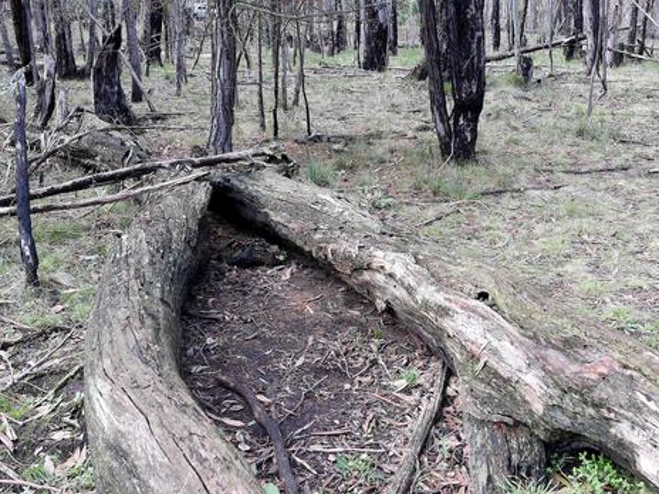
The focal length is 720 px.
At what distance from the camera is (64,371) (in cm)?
412

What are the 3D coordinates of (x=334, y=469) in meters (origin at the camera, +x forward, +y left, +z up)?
(3.39, -0.02, -1.04)

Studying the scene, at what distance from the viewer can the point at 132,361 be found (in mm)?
3404

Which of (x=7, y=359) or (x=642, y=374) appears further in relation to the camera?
(x=7, y=359)

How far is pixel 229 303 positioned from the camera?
193 inches

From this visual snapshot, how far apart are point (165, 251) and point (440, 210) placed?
314cm

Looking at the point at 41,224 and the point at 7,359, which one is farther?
the point at 41,224

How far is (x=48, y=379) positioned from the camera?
160 inches

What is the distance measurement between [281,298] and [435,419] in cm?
162

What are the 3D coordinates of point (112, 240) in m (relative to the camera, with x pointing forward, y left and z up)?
(6.07, 1.80, 0.05)

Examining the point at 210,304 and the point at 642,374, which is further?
the point at 210,304

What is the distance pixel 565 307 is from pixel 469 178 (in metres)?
4.25

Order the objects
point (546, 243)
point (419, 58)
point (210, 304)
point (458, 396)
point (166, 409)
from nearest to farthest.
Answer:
1. point (166, 409)
2. point (458, 396)
3. point (210, 304)
4. point (546, 243)
5. point (419, 58)

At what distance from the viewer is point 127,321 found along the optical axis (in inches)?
148

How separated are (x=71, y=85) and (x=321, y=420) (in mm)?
11910

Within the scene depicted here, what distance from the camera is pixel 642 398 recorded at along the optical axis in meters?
2.99

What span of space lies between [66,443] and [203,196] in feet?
8.34

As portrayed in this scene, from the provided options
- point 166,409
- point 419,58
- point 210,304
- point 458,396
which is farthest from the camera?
point 419,58

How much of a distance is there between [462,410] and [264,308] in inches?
65.5

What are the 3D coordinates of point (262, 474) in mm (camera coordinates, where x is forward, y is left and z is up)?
(3330, 309, -1046)

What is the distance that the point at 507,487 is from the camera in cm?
307

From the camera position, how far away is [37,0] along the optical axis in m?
11.9

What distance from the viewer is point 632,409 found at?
2965mm
